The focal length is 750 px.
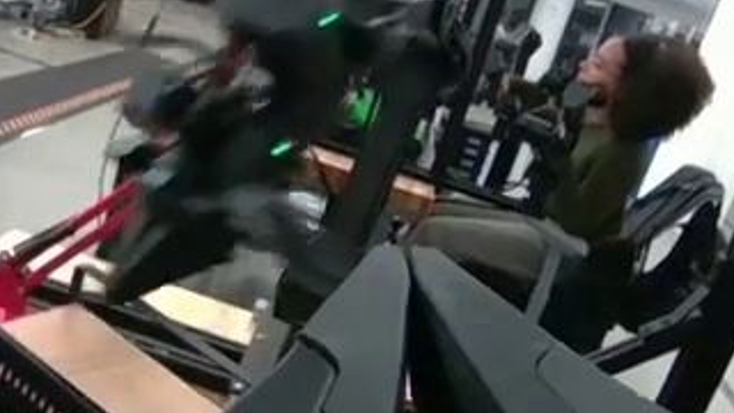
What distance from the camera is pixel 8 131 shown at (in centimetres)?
367.2

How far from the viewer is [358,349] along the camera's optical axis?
73mm

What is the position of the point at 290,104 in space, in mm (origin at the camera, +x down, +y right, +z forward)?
(-60, -45, 434)

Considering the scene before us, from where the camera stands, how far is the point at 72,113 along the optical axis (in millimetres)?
4269

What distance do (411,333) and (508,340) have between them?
0.01 m

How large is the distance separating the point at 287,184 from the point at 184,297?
0.52 metres

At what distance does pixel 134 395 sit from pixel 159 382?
27 mm

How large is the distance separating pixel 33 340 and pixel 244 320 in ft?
1.36

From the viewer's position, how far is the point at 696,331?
0.71m

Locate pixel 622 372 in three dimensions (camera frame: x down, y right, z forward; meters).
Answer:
(0.174, 0.270, 0.802)

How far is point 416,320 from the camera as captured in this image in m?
0.09

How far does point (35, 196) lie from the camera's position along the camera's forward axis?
312.9cm

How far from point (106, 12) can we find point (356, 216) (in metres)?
5.73

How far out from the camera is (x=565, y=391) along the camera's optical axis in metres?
0.07

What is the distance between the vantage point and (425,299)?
0.09 m

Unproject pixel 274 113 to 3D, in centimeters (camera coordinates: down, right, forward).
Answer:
(-5.5, -5.5, 43.7)

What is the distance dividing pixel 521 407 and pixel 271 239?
400mm

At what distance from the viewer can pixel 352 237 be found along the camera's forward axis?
0.47 meters
